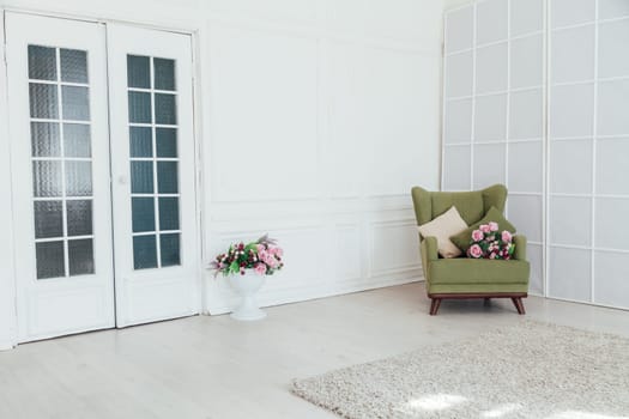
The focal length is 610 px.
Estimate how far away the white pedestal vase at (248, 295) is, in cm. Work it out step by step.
Edge pixels: (249, 269), (249, 321)
Real size ≈ 38.2 cm
Size in pixels = 321 - 269 = 52 px
Distance from the camera = focal length · real size / size in pixels = 610 · 38.2 / 52 = 448.1 cm
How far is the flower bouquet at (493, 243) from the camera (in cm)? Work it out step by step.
Edge pixels: (467, 249), (515, 249)
Real size ≈ 36.4 cm
Size in pixels = 515 - 467 = 48 px
Distance from the camera = focal length · real size / size in pixels = 610 · 36.4 / 48 = 462.6 cm
